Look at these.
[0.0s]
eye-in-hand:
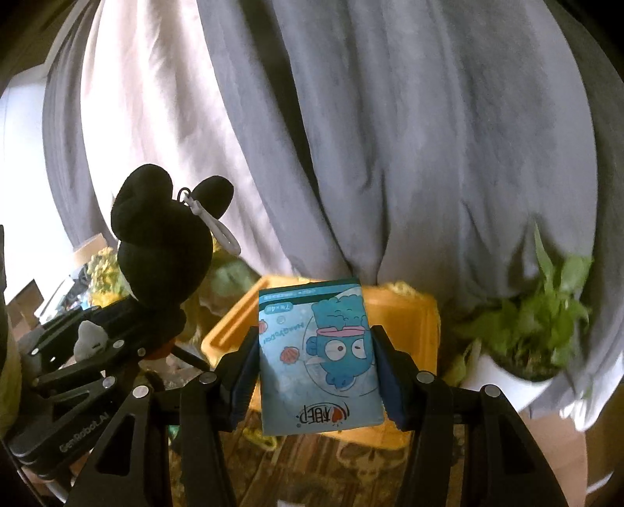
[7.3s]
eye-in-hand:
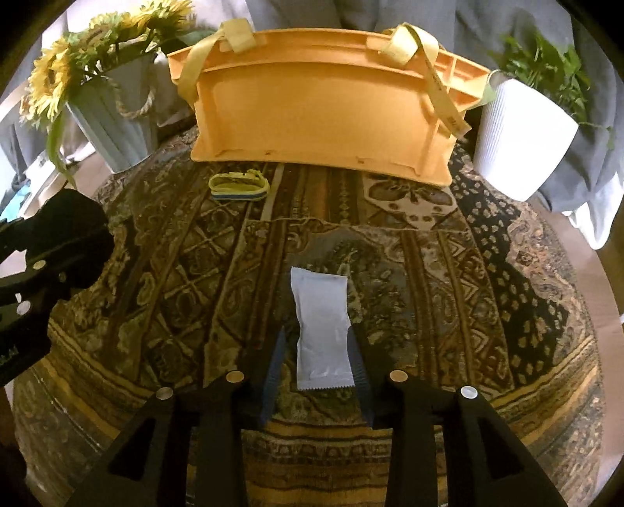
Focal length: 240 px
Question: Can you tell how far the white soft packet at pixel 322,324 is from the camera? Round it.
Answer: 14 centimetres

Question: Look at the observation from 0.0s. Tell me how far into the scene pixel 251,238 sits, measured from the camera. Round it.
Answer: 43 centimetres

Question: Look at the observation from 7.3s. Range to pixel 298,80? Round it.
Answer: 16 centimetres

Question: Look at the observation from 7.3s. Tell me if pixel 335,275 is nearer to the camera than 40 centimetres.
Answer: yes

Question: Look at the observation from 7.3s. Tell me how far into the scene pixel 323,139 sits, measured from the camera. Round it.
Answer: 21 centimetres

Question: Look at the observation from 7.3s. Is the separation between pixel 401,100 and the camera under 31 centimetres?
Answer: yes

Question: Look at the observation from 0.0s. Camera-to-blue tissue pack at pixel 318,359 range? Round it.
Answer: 10 centimetres

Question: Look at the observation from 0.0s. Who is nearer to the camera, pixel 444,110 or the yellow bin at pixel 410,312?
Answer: pixel 444,110

